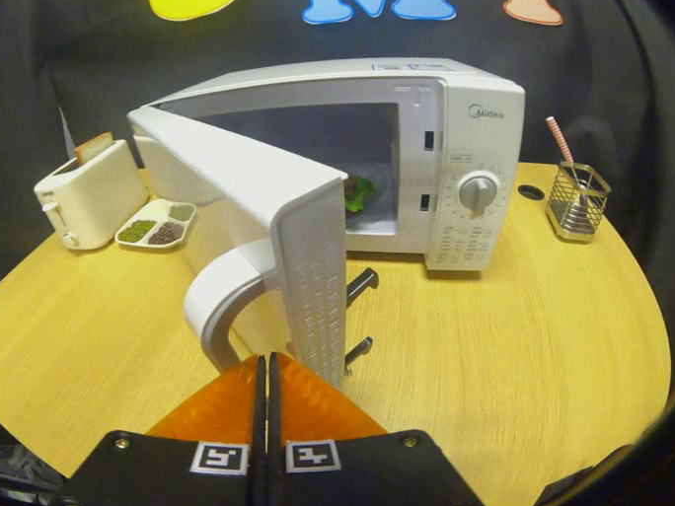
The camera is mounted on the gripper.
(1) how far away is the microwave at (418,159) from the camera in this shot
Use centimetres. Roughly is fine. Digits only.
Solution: 31
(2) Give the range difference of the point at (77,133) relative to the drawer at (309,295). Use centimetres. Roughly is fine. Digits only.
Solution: drawer not visible
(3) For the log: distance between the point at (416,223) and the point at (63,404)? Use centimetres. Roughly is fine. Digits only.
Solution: 49
